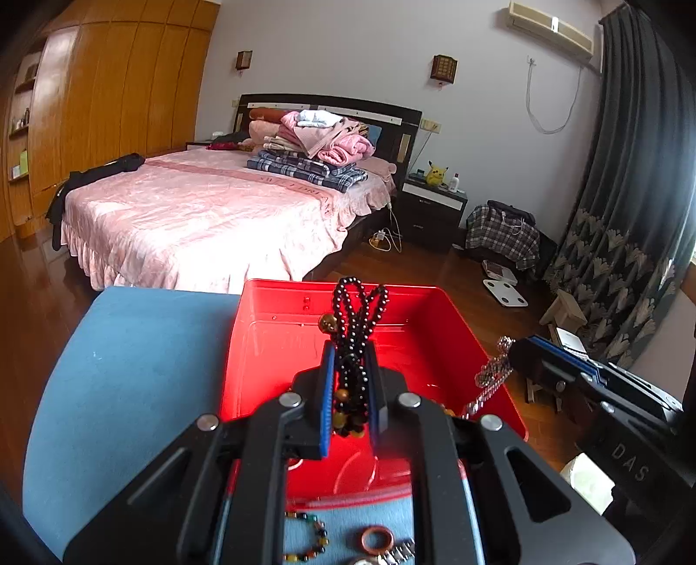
Operator: What's the distance from my viewpoint to the blue table at [131, 370]?
(A) 21.2 cm
(B) 200.2 cm
(C) 44.8 cm
(D) 94.7 cm
Robot: A
Operator: The red bin at [270, 348] further away than the spot at [301, 197]?
(A) No
(B) Yes
Robot: A
Operator: How long would a straight line from the red bin at [270, 348] to the blue table at [131, 370] be?
(A) 11.6 cm
(B) 17.3 cm
Robot: B
Operator: Let me check the distance from the spot at [301, 197] to the spot at [500, 258].
(A) 52.2 cm
(B) 93.4 cm
(C) 298.6 cm
(D) 167.0 cm
Robot: D
Operator: How far are the spot at [195, 80] and the spot at [328, 83] from each other?
(A) 192.1 cm
(B) 124.0 cm
Robot: A
